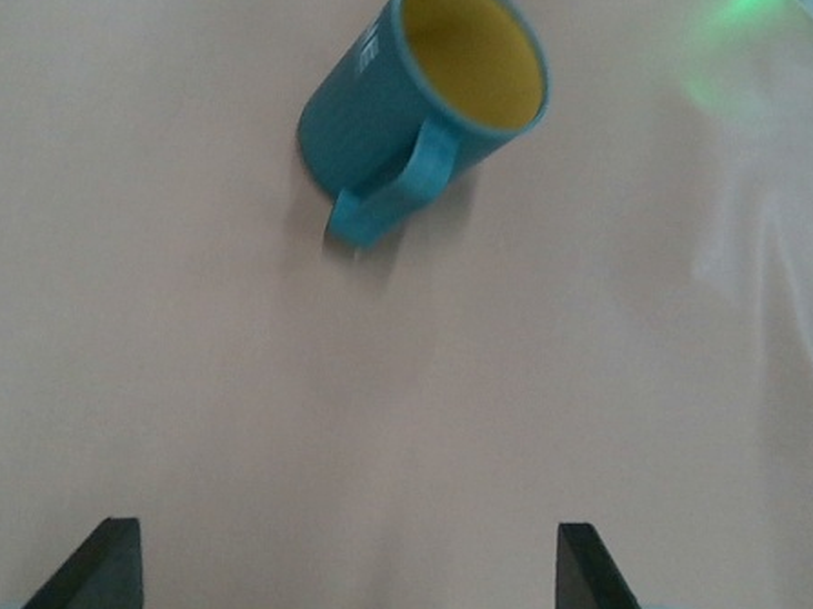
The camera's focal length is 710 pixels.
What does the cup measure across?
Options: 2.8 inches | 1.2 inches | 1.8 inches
2.8 inches
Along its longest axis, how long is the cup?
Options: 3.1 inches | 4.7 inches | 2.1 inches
4.7 inches
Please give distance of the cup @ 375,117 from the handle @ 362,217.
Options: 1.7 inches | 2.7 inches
1.7 inches
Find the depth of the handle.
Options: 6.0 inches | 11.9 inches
11.9 inches
